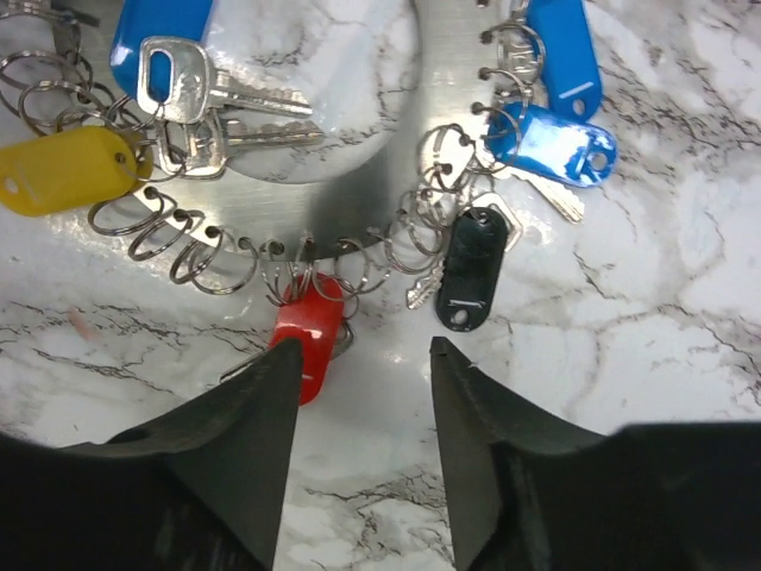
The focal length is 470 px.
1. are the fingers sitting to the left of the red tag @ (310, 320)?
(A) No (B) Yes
(A)
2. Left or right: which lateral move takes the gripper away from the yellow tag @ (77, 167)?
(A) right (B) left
(A)
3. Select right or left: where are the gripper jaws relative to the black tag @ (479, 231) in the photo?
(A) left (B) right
(A)
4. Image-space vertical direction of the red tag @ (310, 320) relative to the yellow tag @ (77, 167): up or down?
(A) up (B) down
(B)
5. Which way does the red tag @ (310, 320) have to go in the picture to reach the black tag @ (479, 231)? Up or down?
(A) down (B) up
(B)
